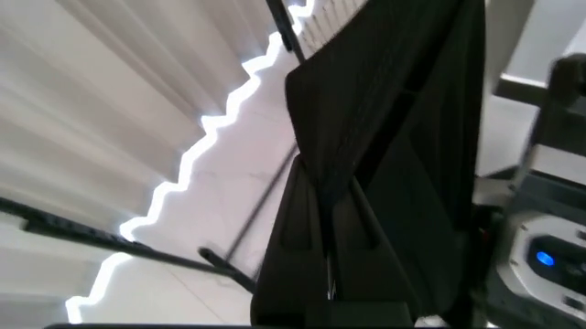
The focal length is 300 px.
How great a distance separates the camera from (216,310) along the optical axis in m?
1.09

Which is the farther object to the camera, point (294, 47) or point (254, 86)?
point (254, 86)

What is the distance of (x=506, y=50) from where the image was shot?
1.19 meters

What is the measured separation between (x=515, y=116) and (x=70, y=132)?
1514 mm

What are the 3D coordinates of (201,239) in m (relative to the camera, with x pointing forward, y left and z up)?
(1.241, 0.365, -0.307)

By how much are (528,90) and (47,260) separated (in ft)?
5.73

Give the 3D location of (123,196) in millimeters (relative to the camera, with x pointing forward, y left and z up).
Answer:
(1212, 678, -122)

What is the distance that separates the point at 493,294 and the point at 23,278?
131.7cm

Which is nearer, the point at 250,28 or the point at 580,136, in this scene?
the point at 580,136

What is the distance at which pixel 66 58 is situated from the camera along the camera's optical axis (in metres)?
0.86

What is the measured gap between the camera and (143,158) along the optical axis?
3.956 ft

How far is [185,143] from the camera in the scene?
1.38 meters

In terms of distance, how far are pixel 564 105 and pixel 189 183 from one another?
4.245 feet

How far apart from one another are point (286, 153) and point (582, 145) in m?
0.95

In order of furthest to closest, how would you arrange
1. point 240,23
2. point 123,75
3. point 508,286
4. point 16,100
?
point 240,23, point 123,75, point 16,100, point 508,286

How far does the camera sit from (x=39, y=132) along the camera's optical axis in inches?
34.62

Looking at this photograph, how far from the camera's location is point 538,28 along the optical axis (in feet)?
2.77

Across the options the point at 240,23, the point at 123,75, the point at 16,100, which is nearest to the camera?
the point at 16,100

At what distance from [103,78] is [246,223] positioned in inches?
28.11

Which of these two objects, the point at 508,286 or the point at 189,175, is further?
the point at 189,175

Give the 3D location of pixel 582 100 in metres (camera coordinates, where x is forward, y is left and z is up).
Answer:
(0.524, -0.516, 0.117)

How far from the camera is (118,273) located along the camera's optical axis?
1265mm

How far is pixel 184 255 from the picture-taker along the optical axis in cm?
123.0
